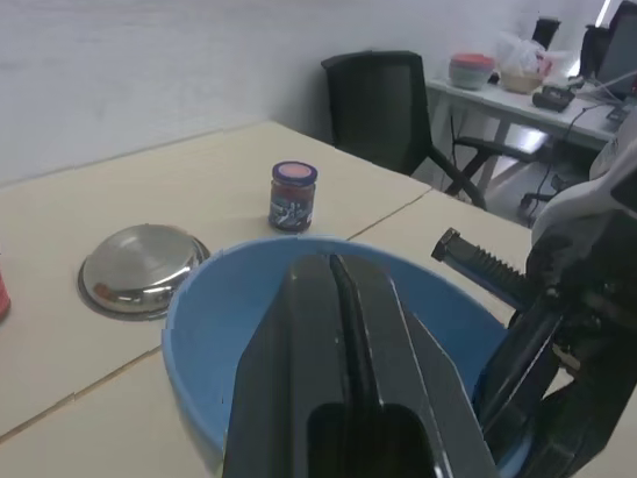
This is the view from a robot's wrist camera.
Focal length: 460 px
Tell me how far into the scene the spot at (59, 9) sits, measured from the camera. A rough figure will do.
That's 56 cm.
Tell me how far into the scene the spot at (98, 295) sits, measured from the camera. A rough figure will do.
That's 41 cm.
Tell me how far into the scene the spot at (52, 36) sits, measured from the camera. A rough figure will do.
That's 57 cm.
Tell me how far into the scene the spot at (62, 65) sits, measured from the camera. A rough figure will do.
That's 60 cm.
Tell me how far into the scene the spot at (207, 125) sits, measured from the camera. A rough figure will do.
That's 80 cm.
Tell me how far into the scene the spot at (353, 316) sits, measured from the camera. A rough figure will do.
That's 7 cm.
